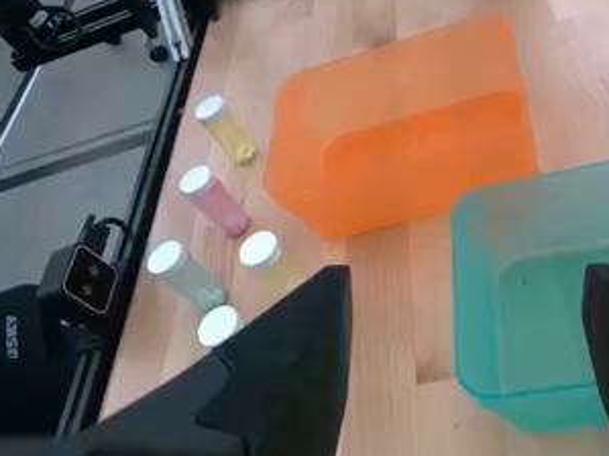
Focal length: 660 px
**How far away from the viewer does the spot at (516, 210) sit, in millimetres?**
around 374 mm

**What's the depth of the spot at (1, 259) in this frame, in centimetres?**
around 196.2 cm

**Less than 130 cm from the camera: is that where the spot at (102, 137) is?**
no

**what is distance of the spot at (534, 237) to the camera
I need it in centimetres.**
around 39.2 cm

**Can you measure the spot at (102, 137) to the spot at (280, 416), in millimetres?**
around 2167 mm

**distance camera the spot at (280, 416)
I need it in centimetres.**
around 6.6 cm

